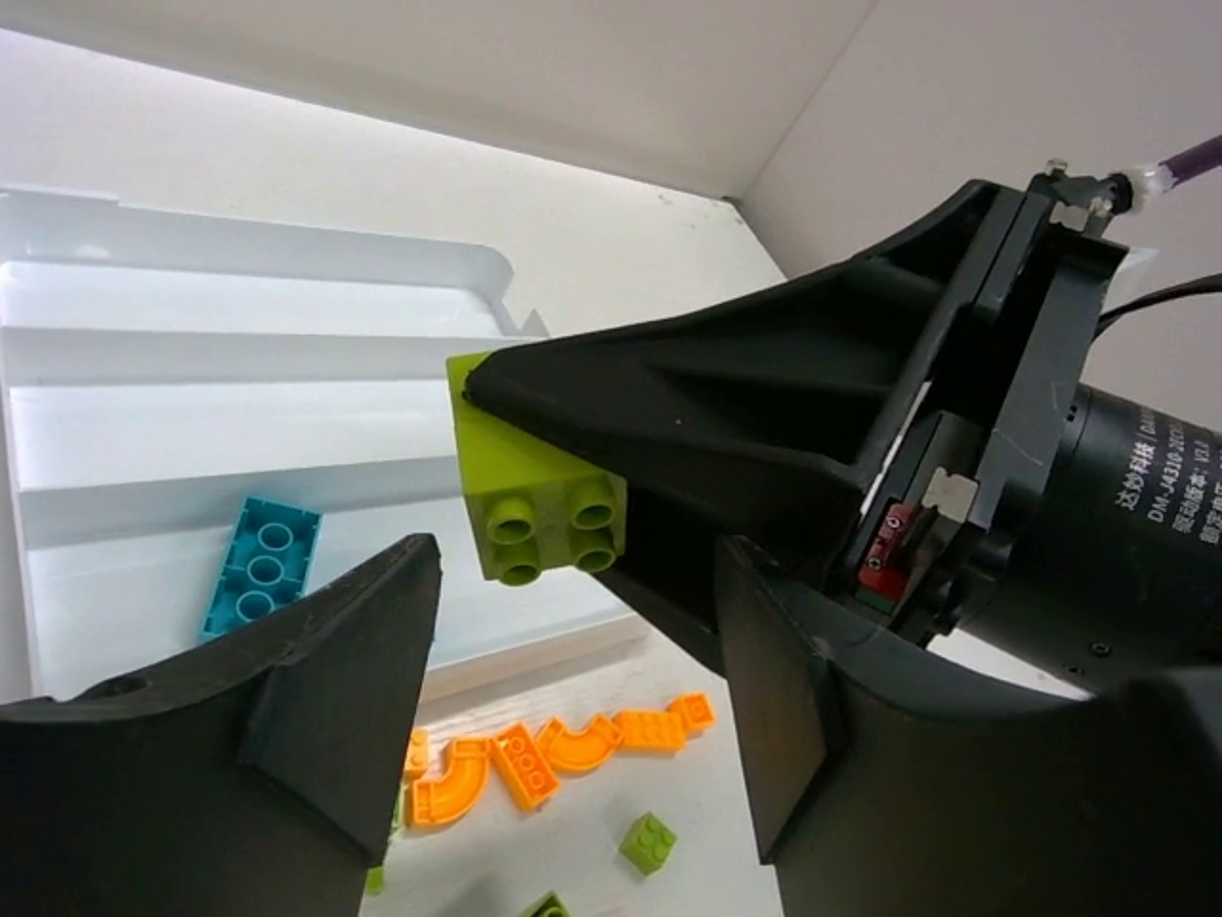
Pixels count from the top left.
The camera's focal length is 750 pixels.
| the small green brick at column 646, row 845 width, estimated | 1.9 cm. |
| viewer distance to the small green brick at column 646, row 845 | 30.6 cm. |
